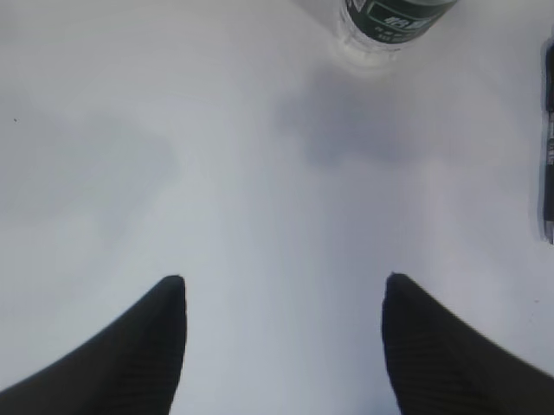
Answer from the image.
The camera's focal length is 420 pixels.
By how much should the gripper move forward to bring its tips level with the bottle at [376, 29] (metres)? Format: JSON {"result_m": 0.163}
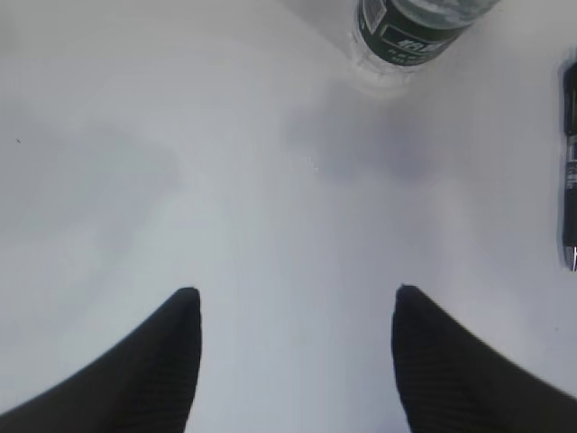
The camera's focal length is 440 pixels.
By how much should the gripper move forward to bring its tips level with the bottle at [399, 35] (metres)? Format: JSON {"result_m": 0.131}
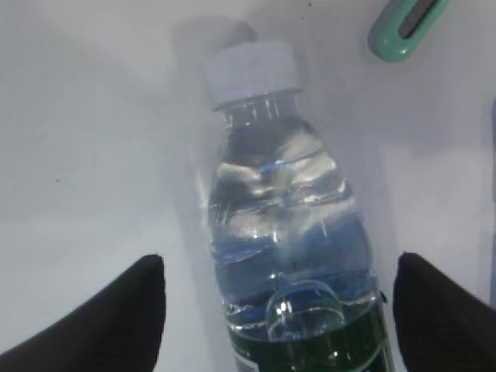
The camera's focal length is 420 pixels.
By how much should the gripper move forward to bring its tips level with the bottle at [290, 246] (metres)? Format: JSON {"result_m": 0.018}
